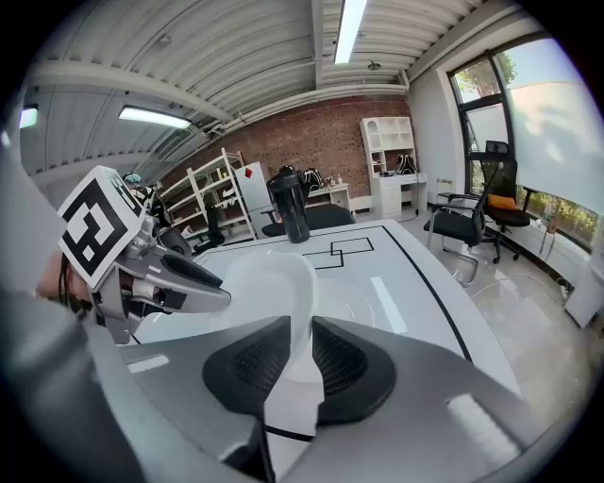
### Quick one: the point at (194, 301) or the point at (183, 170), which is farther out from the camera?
point at (183, 170)

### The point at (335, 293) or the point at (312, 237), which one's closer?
point at (335, 293)

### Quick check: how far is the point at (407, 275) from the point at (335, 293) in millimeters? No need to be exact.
124

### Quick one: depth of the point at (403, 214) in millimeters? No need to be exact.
2455

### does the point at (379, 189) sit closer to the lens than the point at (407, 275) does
no

